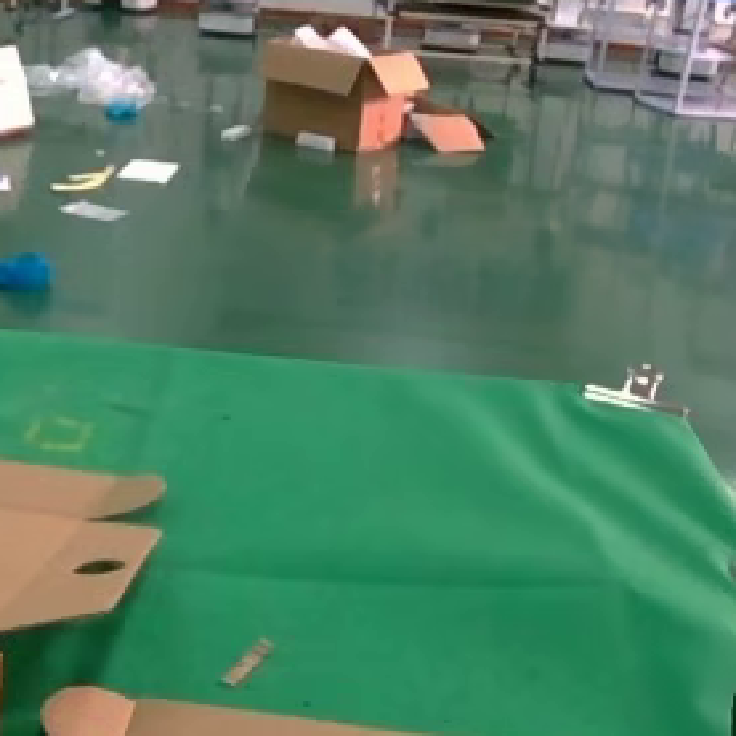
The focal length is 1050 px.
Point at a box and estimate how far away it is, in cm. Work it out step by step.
Position in the image: (333, 94)
Opposite edges: (265, 90), (405, 105)
Apparent size = sqrt((405 - 265)^2 + (105 - 90)^2) = 141 px
Real size: about 59.5 cm
Distance = focal length * real size / apparent size = 1050 * 59.5 / 141 = 443.1 cm
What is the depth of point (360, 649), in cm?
49.9
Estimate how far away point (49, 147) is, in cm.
409.0
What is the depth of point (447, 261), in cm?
331.0
